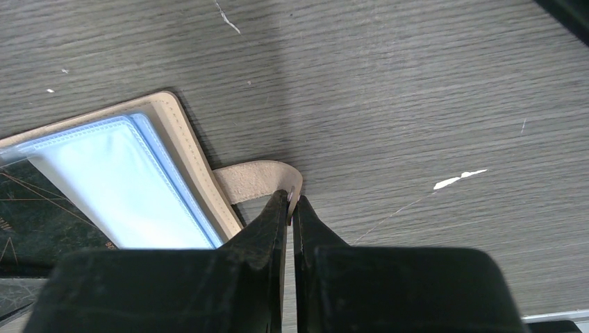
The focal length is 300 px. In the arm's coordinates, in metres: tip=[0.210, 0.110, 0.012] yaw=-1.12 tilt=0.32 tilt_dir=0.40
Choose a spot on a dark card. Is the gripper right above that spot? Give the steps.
Dark card: pixel (48, 230)
Spot straight below the gripper: (290, 194)
Offset right in the image: about -0.120 m
Offset up in the image: about -0.011 m
Image right, in the arm's axes = (cos(yaw), sin(yaw)) = (cos(-1.12), sin(-1.12)) = (0.436, -0.900)
Image up, in the arm's axes = (-sin(yaw), cos(yaw)) = (0.900, 0.436)
Move = offset right * image right + offset up * image up = -0.120 * (0.436, -0.900) + (-0.011) * (0.900, 0.436) = (-0.062, 0.103) m
New position = tip + move = (0.210, 0.110) + (-0.062, 0.103) = (0.148, 0.213) m
Distance to move = sqrt((-0.062)^2 + 0.103^2) = 0.120 m
Lined up (within 0.02 m)? 0.120 >= 0.02, so no
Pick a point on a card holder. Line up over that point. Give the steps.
Card holder: pixel (103, 159)
Spot straight below the gripper: (290, 194)
Offset right in the image: about -0.082 m
Offset up in the image: about 0.028 m
Image right, in the arm's axes = (cos(yaw), sin(yaw)) = (cos(-1.12), sin(-1.12)) = (0.436, -0.900)
Image up, in the arm's axes = (-sin(yaw), cos(yaw)) = (0.900, 0.436)
Move = offset right * image right + offset up * image up = -0.082 * (0.436, -0.900) + 0.028 * (0.900, 0.436) = (-0.011, 0.086) m
New position = tip + move = (0.210, 0.110) + (-0.011, 0.086) = (0.199, 0.196) m
Distance to move = sqrt((-0.011)^2 + 0.086^2) = 0.087 m
Lined up to begin with (within 0.02 m)? 0.087 >= 0.02, so no
